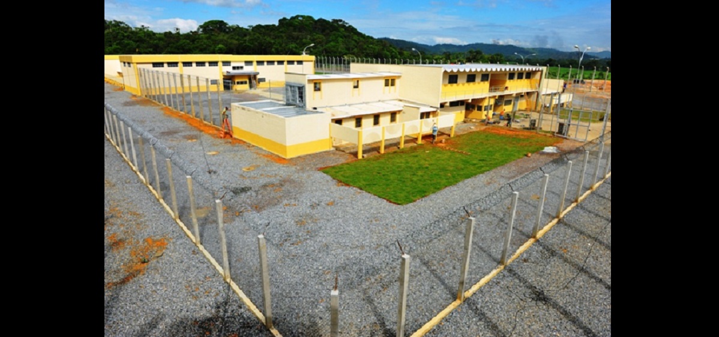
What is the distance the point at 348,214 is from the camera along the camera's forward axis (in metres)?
12.0

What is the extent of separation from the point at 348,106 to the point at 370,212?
44.8ft

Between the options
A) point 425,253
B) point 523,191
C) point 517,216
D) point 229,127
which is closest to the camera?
point 425,253

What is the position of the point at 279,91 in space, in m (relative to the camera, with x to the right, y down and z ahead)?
(-10.37, -9.98, 48.19)

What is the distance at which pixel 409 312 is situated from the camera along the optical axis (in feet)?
23.0

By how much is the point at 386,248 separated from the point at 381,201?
403cm

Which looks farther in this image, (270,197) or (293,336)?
(270,197)

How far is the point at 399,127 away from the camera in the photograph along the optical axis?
2142cm

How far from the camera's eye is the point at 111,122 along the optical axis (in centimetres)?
1961

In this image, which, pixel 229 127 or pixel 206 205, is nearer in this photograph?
pixel 206 205

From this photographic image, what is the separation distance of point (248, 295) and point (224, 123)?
17.3 m

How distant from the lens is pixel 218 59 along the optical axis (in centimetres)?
4684

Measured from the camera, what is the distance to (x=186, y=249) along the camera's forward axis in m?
9.28

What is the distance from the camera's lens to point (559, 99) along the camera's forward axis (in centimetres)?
2569

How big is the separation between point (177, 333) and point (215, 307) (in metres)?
0.79

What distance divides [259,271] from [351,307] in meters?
2.55

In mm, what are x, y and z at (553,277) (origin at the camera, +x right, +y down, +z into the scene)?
(4240, 2379, 8133)

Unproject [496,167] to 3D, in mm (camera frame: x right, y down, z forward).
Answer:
(6657, -44, 18078)

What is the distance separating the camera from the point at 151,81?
38031mm

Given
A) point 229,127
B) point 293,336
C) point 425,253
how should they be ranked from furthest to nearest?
point 229,127 > point 425,253 > point 293,336

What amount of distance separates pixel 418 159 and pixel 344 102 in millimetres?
7924

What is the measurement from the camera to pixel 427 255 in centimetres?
859

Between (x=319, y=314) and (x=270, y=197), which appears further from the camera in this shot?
(x=270, y=197)
